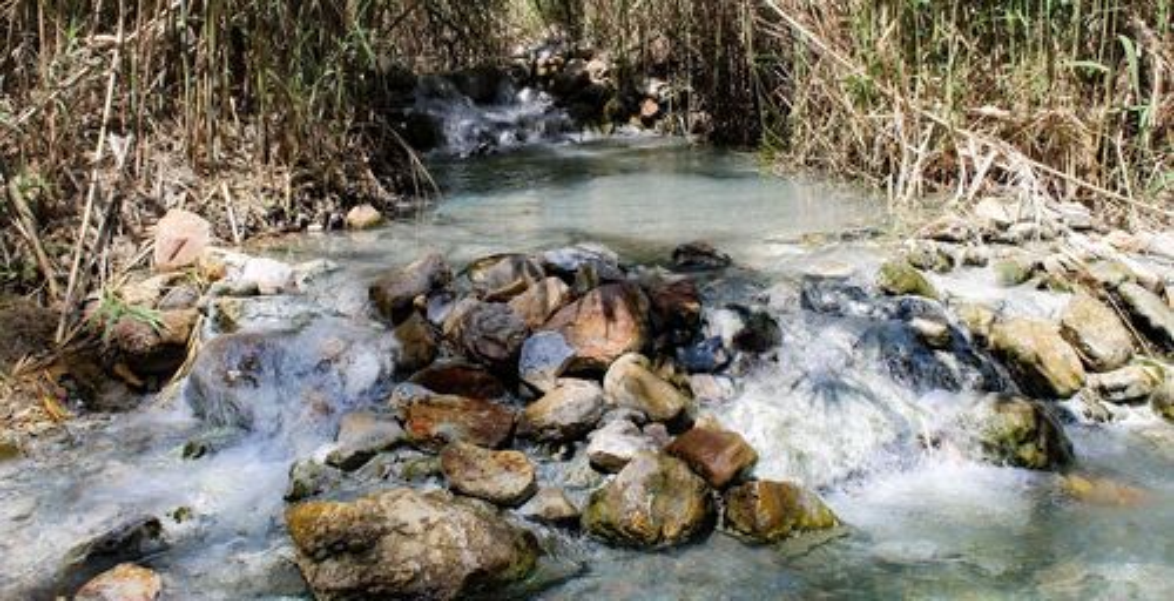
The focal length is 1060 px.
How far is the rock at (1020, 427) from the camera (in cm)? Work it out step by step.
Edge pixels: (978, 439), (1069, 439)
Actual size ≈ 24.2 cm
Apparent size = 1069 - 978 = 91 px
Distance = focal length × actual size / apparent size = 1060 × 24.2 / 91 = 281.9 cm
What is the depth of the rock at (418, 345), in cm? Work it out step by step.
Edge pixels: (415, 311), (415, 371)
Actual size ≈ 17.7 cm
Apparent size = 371 - 311 = 60 px
Distance = focal length × actual size / apparent size = 1060 × 17.7 / 60 = 312.7 cm
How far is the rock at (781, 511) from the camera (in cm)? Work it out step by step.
Edge pixels: (721, 522), (841, 522)
Actual size ≈ 27.6 cm
Apparent size = 841 - 721 = 120 px
Distance = focal length × actual size / apparent size = 1060 × 27.6 / 120 = 243.8 cm
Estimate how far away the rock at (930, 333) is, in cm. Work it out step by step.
Edge pixels: (907, 325), (952, 333)
Actual size ≈ 13.4 cm
Apparent size = √((952 - 907)² + (333 - 325)²) = 46 px
Distance = focal length × actual size / apparent size = 1060 × 13.4 / 46 = 308.8 cm
